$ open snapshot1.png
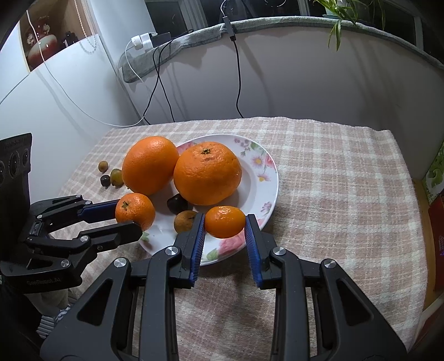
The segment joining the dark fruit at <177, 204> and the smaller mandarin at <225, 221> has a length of 10 cm.
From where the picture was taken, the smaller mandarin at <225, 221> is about 11 cm away.
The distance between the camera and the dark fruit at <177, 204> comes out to 19 cm.
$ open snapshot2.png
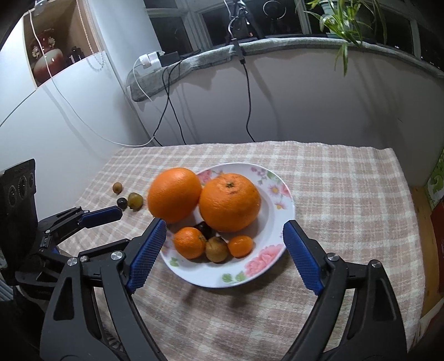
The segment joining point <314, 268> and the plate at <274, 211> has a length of 13 cm.
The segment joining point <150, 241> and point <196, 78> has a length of 46 cm.
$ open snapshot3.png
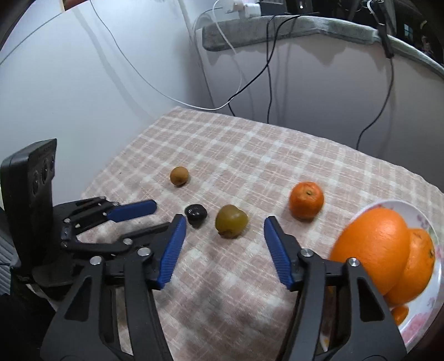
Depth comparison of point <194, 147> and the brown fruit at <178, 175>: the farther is point <194, 147>.
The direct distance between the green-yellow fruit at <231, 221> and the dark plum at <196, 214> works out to 4 cm.
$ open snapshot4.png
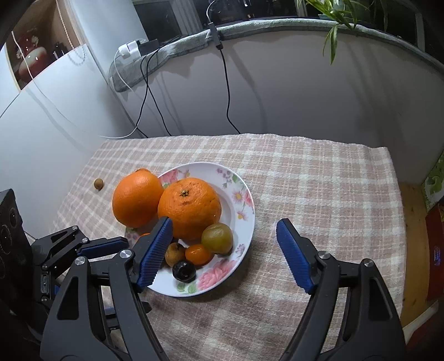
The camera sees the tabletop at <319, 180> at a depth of 21 cm.
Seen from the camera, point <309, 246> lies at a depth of 8 cm.
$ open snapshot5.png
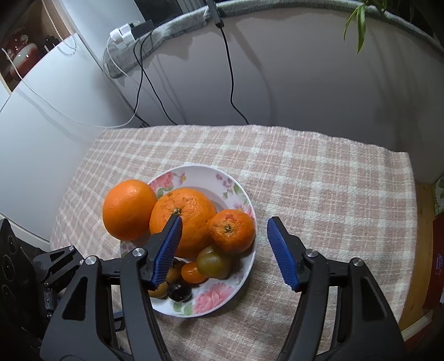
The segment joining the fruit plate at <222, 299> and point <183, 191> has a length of 11 cm.
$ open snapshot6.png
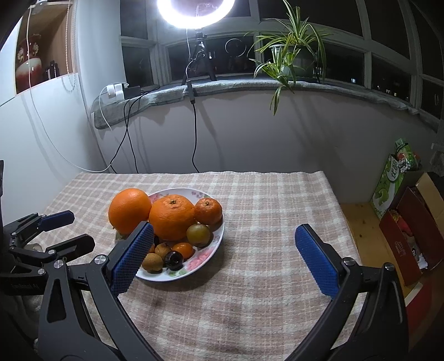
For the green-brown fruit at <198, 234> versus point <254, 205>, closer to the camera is the green-brown fruit at <198, 234>.
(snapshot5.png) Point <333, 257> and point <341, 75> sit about 31 cm from each other.
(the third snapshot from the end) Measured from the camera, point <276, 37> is 25 cm away.
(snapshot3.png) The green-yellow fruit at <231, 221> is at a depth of 16 cm.
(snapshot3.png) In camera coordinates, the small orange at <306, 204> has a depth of 15 cm.
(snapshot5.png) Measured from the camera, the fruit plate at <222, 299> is 12 cm away.
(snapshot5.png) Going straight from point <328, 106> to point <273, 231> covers 34 cm.
